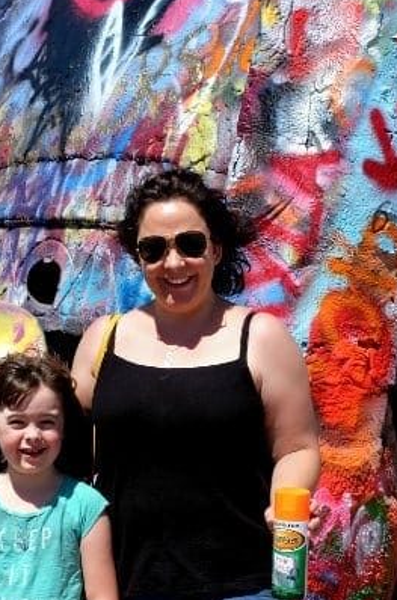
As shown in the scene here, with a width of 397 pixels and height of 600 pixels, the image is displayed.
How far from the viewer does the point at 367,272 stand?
3.87 metres

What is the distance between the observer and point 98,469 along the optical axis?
333 centimetres

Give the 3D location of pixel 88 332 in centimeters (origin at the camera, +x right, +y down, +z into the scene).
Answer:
(-26, 8, 330)

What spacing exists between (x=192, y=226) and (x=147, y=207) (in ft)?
0.42

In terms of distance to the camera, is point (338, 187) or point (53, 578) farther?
point (338, 187)

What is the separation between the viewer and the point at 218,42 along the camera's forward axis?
167 inches

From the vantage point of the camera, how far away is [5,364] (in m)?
3.20

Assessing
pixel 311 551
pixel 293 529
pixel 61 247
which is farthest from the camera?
pixel 61 247

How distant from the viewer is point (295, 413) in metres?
3.08

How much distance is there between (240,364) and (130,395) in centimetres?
26

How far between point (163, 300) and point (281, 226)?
792 millimetres

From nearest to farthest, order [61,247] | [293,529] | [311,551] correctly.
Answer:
1. [293,529]
2. [311,551]
3. [61,247]

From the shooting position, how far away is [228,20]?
4245 mm

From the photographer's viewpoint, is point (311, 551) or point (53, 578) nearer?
point (53, 578)

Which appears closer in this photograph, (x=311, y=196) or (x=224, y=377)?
(x=224, y=377)

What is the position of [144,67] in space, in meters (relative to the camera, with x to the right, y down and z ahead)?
(-0.18, -0.76, 4.49)

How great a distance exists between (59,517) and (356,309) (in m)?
1.15

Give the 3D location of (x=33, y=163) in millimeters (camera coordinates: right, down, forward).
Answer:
(-592, -492, 4962)

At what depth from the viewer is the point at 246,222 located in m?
3.87

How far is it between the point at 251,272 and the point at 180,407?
92 cm

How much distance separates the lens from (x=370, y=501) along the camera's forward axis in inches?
152

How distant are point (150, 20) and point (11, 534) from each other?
2.07m

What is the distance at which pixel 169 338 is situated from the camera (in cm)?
318
